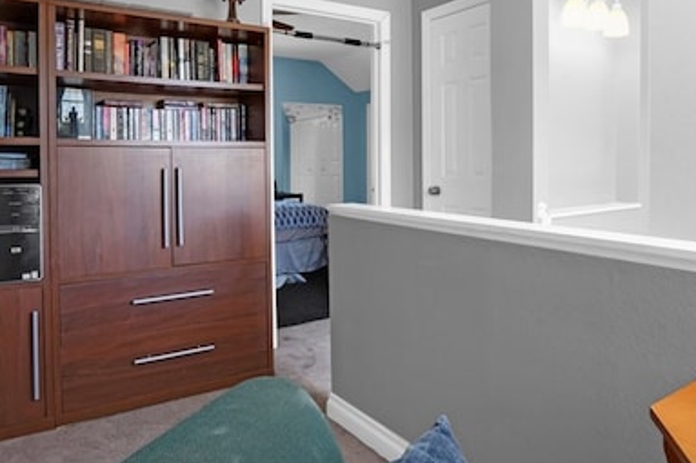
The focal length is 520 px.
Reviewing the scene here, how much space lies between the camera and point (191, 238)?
8.86 feet

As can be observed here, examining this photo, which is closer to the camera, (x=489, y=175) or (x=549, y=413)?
(x=549, y=413)

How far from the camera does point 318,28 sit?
19.3 feet

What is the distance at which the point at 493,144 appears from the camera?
2852mm

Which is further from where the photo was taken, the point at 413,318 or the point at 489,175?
the point at 489,175

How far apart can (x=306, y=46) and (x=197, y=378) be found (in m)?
5.26

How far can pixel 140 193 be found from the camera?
2.57 metres

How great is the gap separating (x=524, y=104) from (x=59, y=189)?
7.49 feet

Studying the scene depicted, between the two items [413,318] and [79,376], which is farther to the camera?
[79,376]

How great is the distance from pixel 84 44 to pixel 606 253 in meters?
2.46

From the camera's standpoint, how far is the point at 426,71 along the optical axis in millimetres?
3575

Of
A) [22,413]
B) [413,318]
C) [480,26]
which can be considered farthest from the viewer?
[480,26]

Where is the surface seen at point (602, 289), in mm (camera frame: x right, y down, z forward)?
(638, 141, 1263)

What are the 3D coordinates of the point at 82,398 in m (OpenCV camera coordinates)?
(-1.18, 0.73, 2.53)

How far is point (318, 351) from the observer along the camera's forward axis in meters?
3.28

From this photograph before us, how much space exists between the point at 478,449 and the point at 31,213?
2031 millimetres

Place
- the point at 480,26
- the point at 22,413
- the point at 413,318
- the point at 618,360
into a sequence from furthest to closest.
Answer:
1. the point at 480,26
2. the point at 22,413
3. the point at 413,318
4. the point at 618,360

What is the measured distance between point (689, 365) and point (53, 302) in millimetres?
2422

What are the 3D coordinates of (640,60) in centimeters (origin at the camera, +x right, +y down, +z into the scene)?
(196, -114, 319)

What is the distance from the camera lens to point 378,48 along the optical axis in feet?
11.8

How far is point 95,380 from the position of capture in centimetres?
255

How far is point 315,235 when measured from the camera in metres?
5.10

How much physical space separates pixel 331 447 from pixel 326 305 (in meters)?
3.36
